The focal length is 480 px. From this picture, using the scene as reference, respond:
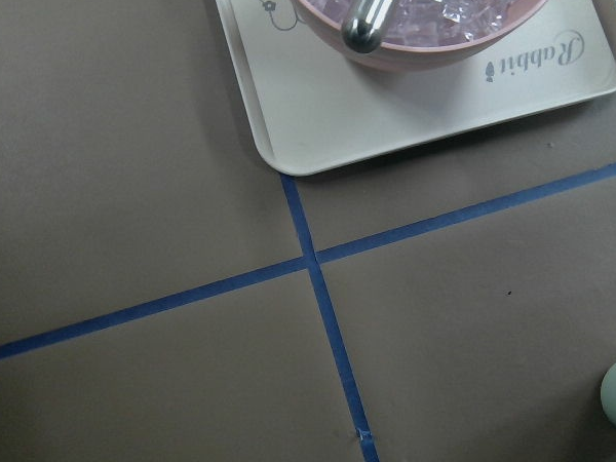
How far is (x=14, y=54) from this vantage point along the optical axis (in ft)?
1.246

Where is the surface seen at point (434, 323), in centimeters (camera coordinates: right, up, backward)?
(9.5, -7.0, -35.7)

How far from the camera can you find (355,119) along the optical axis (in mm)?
371

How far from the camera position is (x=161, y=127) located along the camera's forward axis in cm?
37.3

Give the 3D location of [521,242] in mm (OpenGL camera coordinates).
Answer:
(164, -9, -365)

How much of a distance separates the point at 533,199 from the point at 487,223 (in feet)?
0.136

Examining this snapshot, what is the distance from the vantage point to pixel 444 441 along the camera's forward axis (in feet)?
1.136

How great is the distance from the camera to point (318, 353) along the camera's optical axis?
0.353 meters

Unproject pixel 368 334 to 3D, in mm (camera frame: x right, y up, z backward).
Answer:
(45, -77, -355)

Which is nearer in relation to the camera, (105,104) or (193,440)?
(193,440)

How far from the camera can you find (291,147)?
368mm

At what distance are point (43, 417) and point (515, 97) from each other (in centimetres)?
43.0

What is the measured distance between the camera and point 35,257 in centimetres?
36.0

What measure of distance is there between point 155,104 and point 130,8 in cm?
8.3

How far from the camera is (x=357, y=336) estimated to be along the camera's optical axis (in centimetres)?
35.5

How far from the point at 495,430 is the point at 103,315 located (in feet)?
0.989

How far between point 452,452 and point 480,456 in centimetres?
2.1

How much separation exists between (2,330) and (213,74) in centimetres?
24.9

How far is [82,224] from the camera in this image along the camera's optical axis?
36.4cm

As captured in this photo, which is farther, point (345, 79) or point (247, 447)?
point (345, 79)
